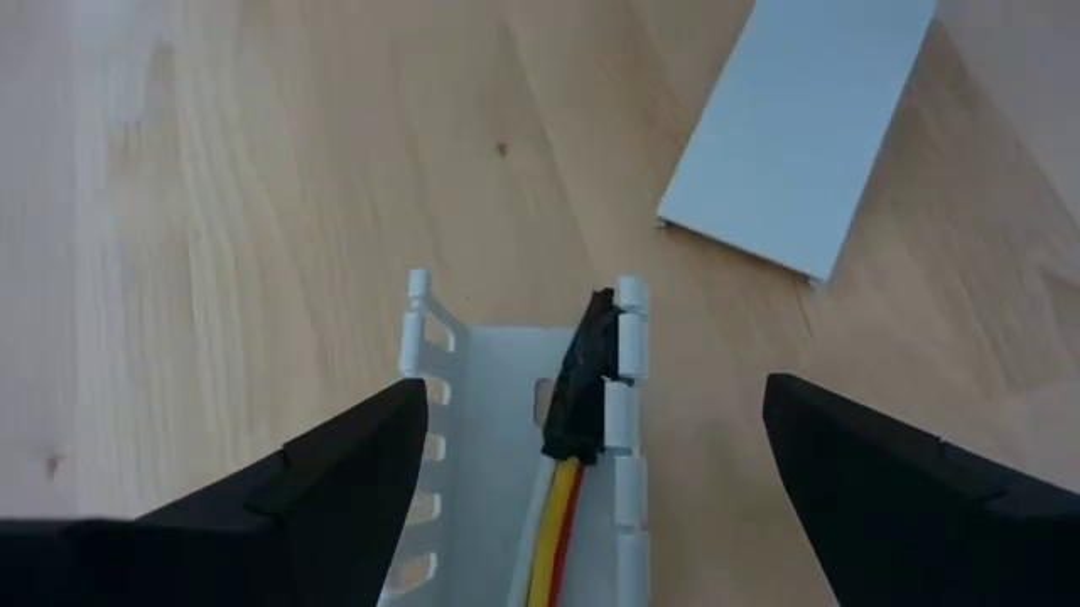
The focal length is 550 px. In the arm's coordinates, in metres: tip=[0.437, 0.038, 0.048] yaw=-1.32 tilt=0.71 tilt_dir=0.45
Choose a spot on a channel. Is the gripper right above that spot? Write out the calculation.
Channel: at (505, 420)
Where the gripper would land: (604, 422)
Error right in the picture ≈ -0.029 m
Error up in the picture ≈ 0.003 m
Picture right, in the arm's axes = (cos(yaw), sin(yaw)) = (cos(-1.32), sin(-1.32)) = (0.248, -0.969)
Picture up, in the arm's axes = (-sin(yaw), cos(yaw)) = (0.969, 0.248)
Move = error right · picture right + error up · picture up = -0.029 · (0.248, -0.969) + 0.003 · (0.969, 0.248) = (-0.004, 0.029) m
Goal = tip + move = (0.437, 0.038) + (-0.004, 0.029) = (0.433, 0.067) m
Length of the move = √((-0.004)² + 0.029²) = 0.029 m
Lined up (within 0.02 m)? 0.029 ≥ 0.02, so no
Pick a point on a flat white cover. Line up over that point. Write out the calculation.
Flat white cover: at (793, 125)
Where the gripper would land: (604, 422)
Error right in the picture ≈ 0.060 m
Error up in the picture ≈ 0.088 m
Picture right, in the arm's axes = (cos(yaw), sin(yaw)) = (cos(-1.32), sin(-1.32)) = (0.248, -0.969)
Picture up, in the arm's axes = (-sin(yaw), cos(yaw)) = (0.969, 0.248)
Move = error right · picture right + error up · picture up = 0.060 · (0.248, -0.969) + 0.088 · (0.969, 0.248) = (0.100, -0.036) m
Goal = tip + move = (0.437, 0.038) + (0.100, -0.036) = (0.537, 0.002) m
Length of the move = √(0.100² + (-0.036)²) = 0.106 m
Already lined up (within 0.02 m)? 0.106 ≥ 0.02, so no
